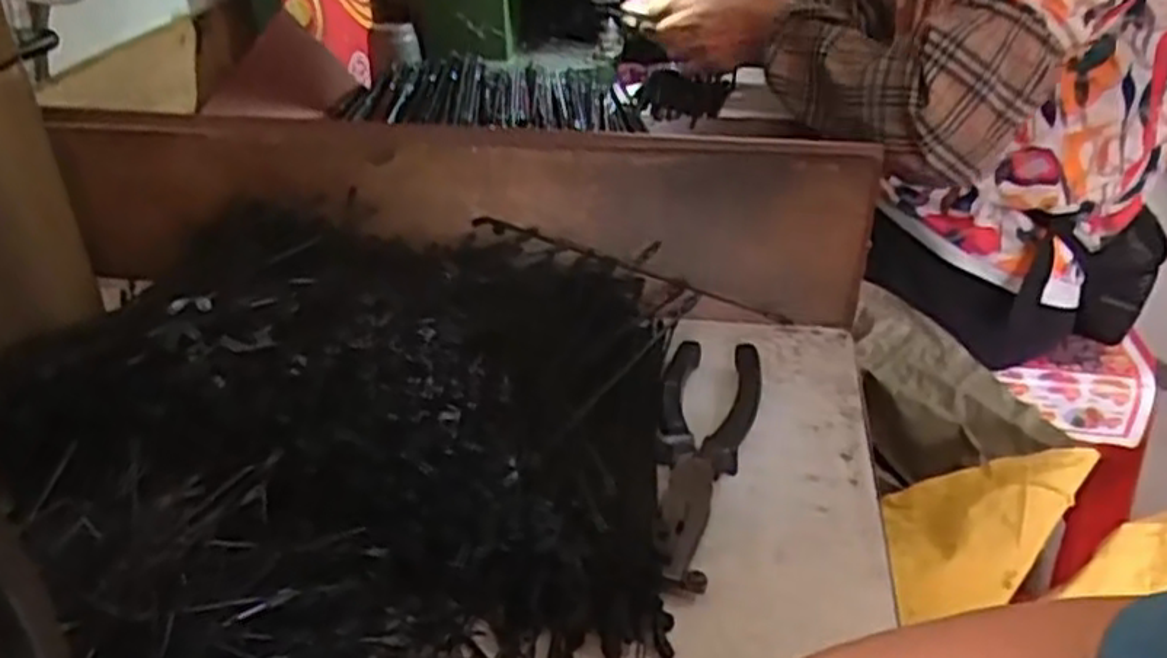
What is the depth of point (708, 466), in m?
0.462
